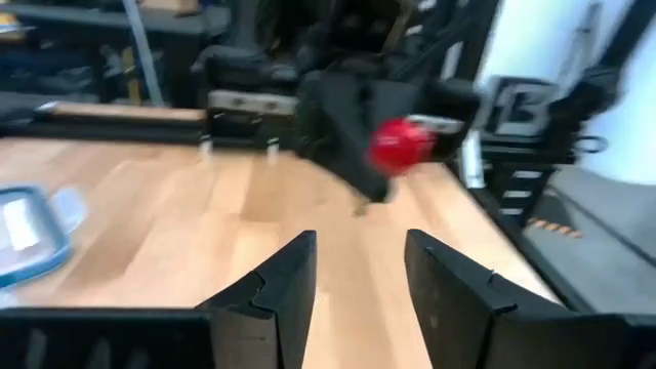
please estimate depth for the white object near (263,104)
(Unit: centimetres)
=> 19.9
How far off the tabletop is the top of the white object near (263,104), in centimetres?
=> 18.6
